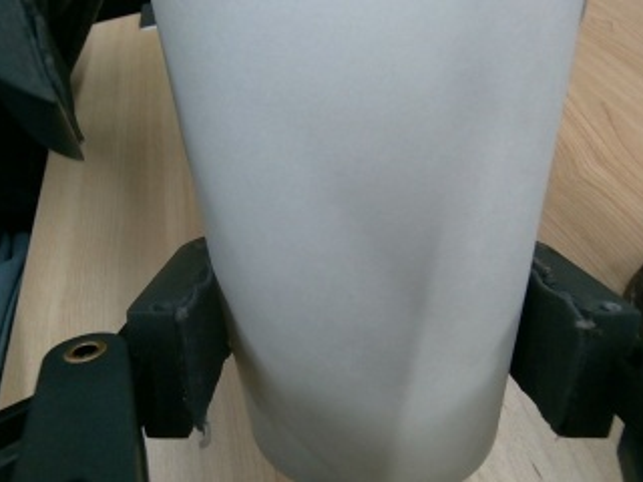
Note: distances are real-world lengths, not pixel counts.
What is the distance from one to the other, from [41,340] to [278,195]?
209 mm

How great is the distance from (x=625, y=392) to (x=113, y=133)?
32.2 centimetres

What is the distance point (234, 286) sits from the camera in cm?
7.1

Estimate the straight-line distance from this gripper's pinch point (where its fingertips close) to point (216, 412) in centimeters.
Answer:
10.7

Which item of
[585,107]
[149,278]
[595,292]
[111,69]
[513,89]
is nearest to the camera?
[513,89]

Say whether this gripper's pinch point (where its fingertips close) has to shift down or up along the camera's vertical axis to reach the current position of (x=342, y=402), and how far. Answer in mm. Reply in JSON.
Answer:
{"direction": "down", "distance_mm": 20}

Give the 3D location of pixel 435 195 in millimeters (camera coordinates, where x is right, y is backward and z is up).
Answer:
(14, -54, 6)

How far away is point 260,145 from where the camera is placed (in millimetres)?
54

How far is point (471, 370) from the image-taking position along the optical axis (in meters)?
0.071

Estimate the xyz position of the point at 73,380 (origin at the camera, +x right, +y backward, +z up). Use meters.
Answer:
(-0.033, -0.058, -0.019)

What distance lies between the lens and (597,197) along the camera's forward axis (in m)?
0.222

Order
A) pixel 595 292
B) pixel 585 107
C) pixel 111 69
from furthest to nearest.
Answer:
pixel 111 69, pixel 585 107, pixel 595 292

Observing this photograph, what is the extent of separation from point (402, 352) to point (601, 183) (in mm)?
216

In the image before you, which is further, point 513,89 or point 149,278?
point 149,278

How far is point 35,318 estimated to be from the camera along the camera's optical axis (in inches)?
8.61

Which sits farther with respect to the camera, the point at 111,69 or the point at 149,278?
the point at 111,69

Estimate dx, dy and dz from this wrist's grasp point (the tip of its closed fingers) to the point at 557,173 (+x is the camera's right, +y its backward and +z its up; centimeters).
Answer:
(11.8, -12.3, 4.3)

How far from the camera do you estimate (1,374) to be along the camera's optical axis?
202 mm

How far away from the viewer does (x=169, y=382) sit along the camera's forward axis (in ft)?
0.227

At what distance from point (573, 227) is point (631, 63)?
0.511 feet

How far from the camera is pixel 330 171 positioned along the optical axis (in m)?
0.053

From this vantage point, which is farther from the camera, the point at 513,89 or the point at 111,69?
the point at 111,69

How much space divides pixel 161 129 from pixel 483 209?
28.6 centimetres

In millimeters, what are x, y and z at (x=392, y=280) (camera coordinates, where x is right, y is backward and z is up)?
(10, -59, -5)

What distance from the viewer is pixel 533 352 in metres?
0.078

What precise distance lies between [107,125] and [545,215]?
29.0 centimetres

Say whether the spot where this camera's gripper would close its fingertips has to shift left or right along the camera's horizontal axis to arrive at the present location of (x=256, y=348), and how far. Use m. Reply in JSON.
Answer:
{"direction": "left", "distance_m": 0.021}
